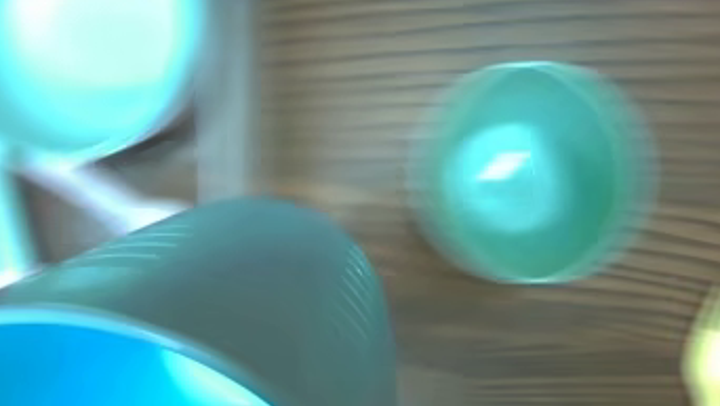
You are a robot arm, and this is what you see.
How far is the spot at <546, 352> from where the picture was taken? 320 mm
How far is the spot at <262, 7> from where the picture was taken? 337 mm
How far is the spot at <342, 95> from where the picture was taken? 332 mm
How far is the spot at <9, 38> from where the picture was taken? 326 mm
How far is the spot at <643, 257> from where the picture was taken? 315 mm
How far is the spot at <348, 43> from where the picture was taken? 332 mm
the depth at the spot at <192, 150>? 341 mm
